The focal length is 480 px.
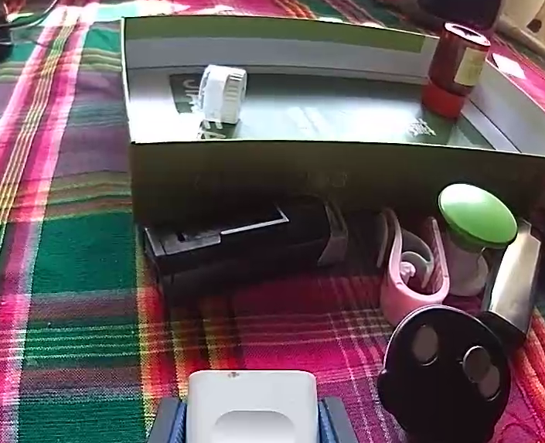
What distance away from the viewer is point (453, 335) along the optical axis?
0.132 meters

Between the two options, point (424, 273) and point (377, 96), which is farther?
point (377, 96)

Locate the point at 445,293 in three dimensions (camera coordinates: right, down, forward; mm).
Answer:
(58, 22, 149)

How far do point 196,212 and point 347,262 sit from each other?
0.195 feet

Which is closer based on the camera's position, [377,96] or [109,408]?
[109,408]

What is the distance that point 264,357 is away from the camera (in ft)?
0.466

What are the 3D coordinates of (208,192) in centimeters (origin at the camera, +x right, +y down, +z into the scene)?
(-2.3, -1.0, 17.1)

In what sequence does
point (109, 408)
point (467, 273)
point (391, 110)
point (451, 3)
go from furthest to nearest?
point (451, 3) > point (391, 110) > point (467, 273) > point (109, 408)

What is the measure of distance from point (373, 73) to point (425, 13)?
0.699 feet

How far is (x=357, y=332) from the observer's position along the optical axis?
155 mm

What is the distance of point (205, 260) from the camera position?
0.476ft

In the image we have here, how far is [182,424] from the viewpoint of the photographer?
103 mm

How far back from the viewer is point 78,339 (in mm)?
136

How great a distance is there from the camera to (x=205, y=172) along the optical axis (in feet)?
0.539

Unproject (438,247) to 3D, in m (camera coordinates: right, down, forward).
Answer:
(0.060, 0.008, 0.166)

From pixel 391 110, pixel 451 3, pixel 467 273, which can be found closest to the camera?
pixel 467 273

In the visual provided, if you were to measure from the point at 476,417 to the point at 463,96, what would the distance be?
219mm

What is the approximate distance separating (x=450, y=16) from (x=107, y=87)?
1.253 ft

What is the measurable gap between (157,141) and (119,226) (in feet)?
0.135

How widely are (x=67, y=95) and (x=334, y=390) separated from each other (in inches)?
8.38

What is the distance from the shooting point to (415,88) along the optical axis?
1.036 ft

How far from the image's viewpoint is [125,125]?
0.226 metres

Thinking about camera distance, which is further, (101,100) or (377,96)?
(377,96)
